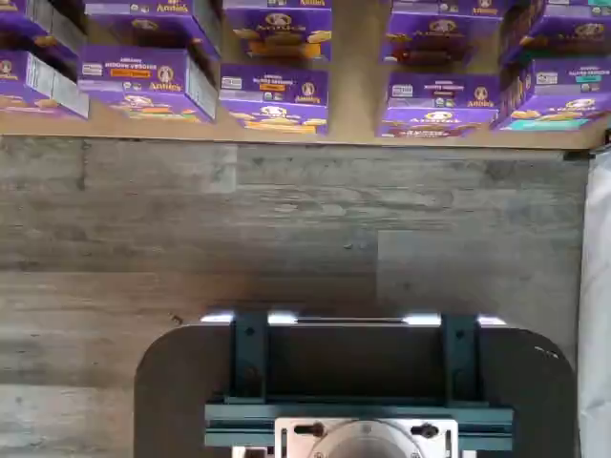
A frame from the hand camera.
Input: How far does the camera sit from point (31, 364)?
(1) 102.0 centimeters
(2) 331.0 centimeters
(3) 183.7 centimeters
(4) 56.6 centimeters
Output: (1) 102.0 centimeters
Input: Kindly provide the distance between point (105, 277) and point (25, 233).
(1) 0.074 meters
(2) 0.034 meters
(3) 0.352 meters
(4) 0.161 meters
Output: (4) 0.161 meters
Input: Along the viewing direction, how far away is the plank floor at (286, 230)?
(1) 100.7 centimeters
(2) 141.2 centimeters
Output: (1) 100.7 centimeters
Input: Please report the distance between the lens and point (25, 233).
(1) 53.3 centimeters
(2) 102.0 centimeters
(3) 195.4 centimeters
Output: (2) 102.0 centimeters
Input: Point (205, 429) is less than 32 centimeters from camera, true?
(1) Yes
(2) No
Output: (2) No
